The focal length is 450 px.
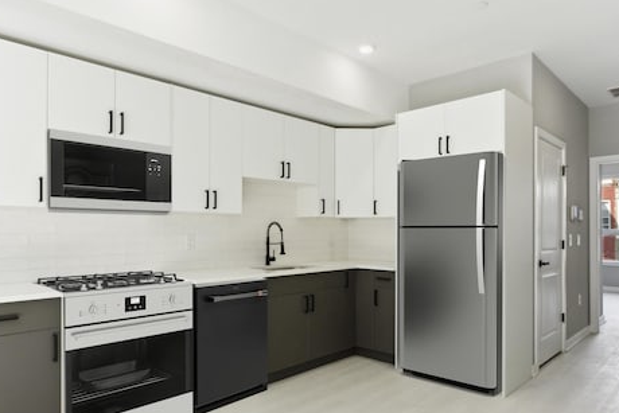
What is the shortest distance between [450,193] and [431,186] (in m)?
0.18

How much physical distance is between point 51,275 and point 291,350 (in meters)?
1.84

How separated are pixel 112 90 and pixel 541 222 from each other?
365 cm

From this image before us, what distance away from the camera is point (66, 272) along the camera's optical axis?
10.0 feet

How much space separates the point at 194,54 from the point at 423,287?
2.45 metres

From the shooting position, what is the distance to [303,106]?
4.04 meters

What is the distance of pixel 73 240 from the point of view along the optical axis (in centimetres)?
311

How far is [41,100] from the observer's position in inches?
105

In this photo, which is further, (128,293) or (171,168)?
(171,168)

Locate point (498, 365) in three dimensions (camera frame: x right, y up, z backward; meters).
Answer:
(1.44, -1.21, -3.33)

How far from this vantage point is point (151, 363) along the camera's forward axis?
112 inches

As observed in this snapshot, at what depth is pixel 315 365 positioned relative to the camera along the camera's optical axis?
13.0ft

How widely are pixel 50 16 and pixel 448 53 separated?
9.70ft

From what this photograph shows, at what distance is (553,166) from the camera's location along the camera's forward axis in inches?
175

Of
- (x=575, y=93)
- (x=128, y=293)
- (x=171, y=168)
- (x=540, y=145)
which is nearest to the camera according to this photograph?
(x=128, y=293)

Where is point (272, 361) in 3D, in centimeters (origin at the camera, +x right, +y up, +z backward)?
(-29, -124, -356)

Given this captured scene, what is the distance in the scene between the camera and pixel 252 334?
11.0 feet

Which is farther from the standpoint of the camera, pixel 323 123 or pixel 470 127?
pixel 323 123

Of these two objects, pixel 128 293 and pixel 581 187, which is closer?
pixel 128 293

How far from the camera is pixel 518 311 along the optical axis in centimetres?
359

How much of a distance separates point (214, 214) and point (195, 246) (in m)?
0.31

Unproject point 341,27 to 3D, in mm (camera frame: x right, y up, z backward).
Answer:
(245, 1347, -3520)

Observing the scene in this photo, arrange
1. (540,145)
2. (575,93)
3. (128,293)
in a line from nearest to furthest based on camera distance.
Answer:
(128,293), (540,145), (575,93)
